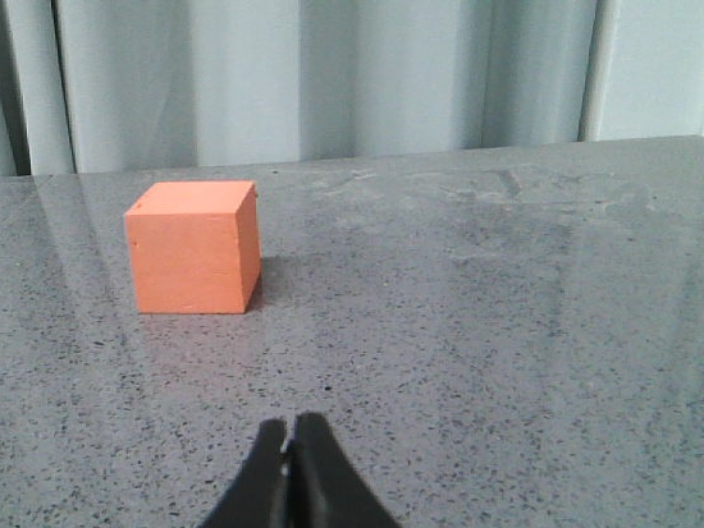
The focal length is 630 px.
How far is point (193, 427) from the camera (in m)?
0.26
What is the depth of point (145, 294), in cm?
35.1
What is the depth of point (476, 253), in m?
0.41
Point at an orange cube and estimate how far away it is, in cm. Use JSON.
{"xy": [190, 229], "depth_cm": 33.0}
